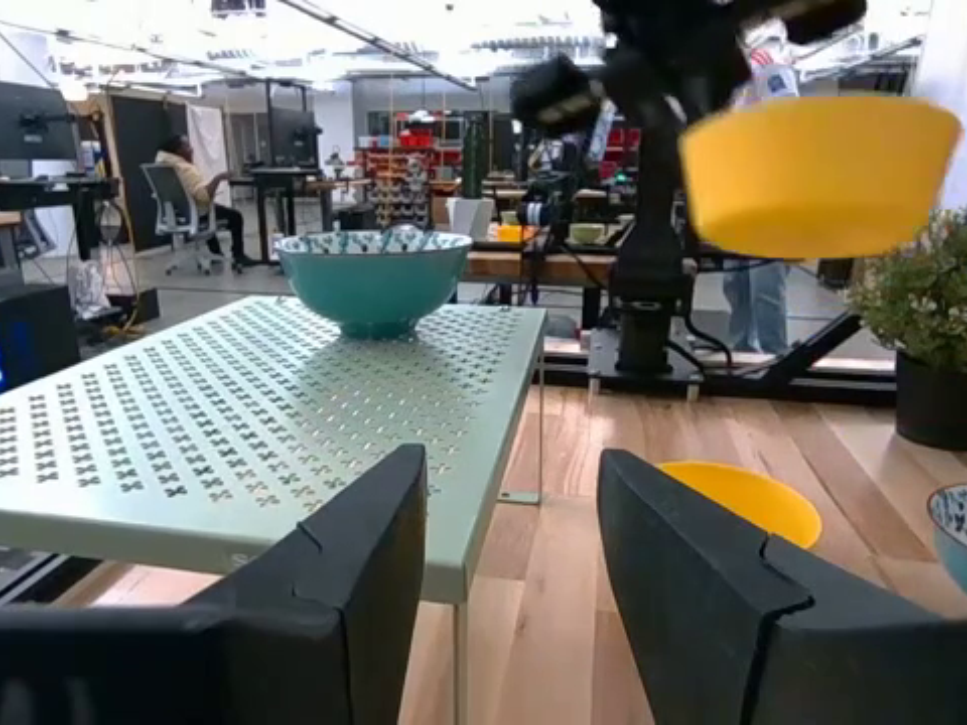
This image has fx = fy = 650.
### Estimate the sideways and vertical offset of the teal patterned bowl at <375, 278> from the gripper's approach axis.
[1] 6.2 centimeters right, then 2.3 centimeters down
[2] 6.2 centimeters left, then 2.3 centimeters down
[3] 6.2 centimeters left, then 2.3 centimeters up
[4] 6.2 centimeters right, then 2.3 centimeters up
[2] 6.2 centimeters left, then 2.3 centimeters down

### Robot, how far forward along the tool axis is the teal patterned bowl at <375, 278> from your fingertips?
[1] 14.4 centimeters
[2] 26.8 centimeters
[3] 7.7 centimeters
[2] 26.8 centimeters

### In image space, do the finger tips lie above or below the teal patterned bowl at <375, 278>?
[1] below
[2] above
[1] below

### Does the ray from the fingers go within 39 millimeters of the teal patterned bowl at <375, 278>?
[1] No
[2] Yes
[1] No

